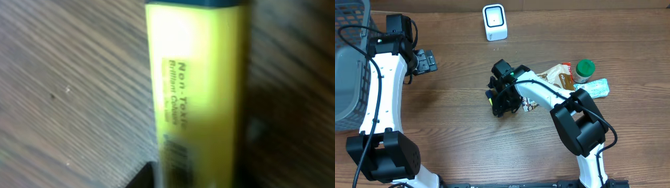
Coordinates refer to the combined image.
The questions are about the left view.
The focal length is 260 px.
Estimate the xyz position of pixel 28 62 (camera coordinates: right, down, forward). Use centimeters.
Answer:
(-6.4, -1.5, 12.8)

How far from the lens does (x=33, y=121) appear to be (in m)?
0.15

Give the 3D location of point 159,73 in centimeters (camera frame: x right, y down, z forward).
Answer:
(-0.2, -0.6, 7.4)

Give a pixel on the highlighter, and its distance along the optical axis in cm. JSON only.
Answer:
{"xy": [196, 99], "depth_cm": 7.1}

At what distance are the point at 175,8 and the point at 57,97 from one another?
86mm

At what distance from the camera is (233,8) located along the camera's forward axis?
63mm

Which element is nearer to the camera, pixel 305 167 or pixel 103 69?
pixel 305 167

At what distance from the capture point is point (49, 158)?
0.521ft

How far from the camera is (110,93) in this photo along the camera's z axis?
11.0 centimetres

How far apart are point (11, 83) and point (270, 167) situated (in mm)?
131

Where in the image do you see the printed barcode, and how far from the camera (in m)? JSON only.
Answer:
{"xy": [178, 158], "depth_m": 0.081}

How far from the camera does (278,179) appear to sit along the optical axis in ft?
0.29

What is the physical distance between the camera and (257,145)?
0.09 metres

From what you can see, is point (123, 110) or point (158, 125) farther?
point (123, 110)

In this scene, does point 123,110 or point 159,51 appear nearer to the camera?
point 159,51

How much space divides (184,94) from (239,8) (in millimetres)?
27

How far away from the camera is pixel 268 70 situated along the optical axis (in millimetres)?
73

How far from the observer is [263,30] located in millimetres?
69

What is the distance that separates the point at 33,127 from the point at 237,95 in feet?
0.40
